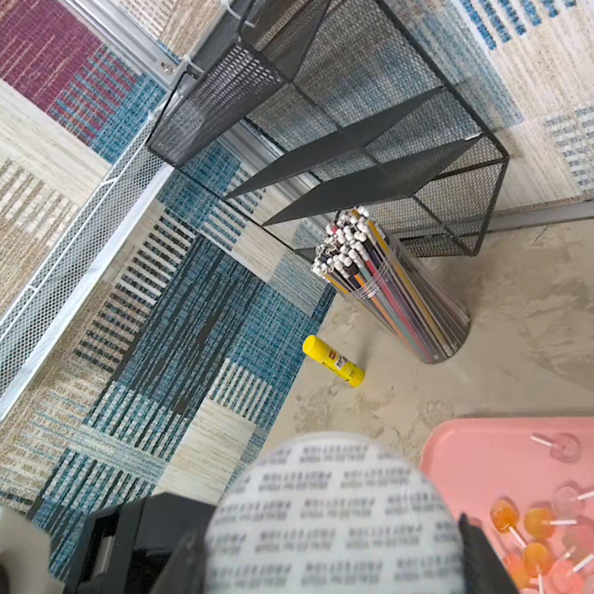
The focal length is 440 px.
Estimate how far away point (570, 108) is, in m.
0.440
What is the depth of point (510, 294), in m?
0.504
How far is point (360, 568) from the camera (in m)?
0.077
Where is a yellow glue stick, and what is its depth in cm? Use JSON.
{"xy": [334, 363], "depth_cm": 59.5}
